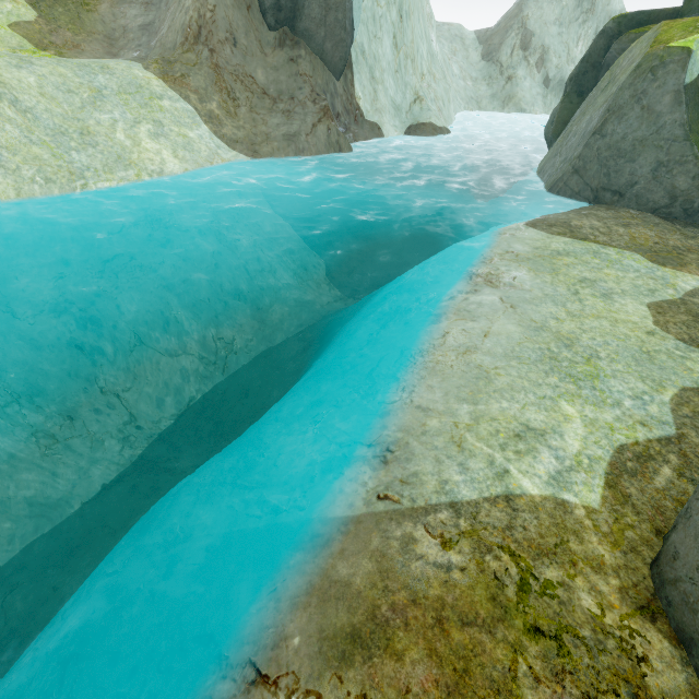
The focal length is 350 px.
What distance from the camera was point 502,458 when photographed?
4676 mm

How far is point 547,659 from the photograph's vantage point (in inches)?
115

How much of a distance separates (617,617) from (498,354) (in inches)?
159

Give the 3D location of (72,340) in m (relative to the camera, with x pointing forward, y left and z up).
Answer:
(11.02, 8.73, 0.29)

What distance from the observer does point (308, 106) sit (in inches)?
740

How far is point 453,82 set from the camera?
36812 millimetres

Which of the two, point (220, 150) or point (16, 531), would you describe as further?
point (220, 150)

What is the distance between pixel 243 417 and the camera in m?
13.3

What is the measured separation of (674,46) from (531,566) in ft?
56.4

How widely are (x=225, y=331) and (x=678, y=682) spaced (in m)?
14.0

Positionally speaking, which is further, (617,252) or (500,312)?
(617,252)

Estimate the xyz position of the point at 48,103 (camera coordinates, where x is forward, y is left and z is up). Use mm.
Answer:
(13172, 11340, 9282)

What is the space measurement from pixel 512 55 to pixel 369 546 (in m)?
52.9

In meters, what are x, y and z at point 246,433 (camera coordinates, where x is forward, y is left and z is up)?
(7.34, 2.17, -1.75)

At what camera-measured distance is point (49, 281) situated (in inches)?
444

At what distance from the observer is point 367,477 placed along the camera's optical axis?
4.78 m

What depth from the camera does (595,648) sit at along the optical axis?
9.94 feet

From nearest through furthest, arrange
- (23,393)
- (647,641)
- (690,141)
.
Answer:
(647,641), (23,393), (690,141)

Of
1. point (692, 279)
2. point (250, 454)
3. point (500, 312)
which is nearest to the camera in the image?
point (250, 454)

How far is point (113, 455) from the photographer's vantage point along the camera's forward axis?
11.0 m

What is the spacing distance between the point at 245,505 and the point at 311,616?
2153mm

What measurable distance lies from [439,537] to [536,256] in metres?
8.88

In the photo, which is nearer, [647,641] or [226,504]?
[647,641]
